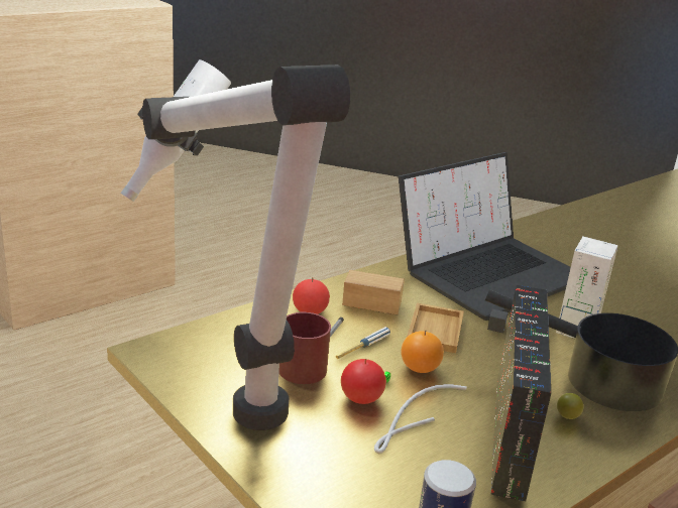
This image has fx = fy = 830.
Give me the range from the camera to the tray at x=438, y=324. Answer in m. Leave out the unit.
1.62
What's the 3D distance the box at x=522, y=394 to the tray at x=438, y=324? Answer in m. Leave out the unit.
0.50
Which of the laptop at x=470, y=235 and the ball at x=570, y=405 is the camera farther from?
laptop
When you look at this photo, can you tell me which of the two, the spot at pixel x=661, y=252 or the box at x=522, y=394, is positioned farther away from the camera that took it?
spot at pixel x=661, y=252
